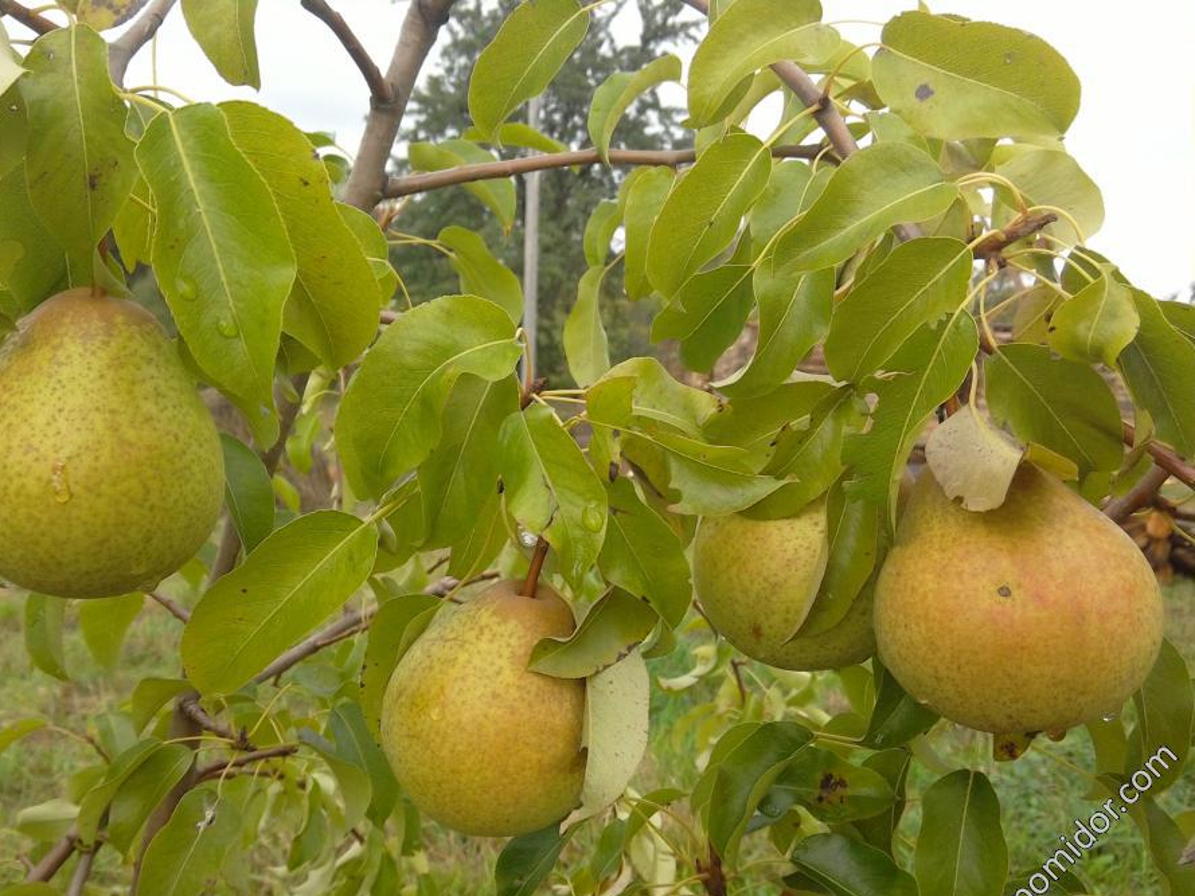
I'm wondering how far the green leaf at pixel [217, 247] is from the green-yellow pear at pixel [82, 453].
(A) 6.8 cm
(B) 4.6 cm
A
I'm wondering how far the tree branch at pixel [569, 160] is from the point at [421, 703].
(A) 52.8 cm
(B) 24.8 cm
B
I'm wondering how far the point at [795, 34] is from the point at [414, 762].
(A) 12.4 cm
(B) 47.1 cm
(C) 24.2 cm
C
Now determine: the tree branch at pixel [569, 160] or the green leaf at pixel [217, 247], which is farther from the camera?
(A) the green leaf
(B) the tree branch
B
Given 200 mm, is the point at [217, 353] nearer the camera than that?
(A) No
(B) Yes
A
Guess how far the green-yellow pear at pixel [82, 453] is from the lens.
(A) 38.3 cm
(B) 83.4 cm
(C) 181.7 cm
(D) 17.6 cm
A
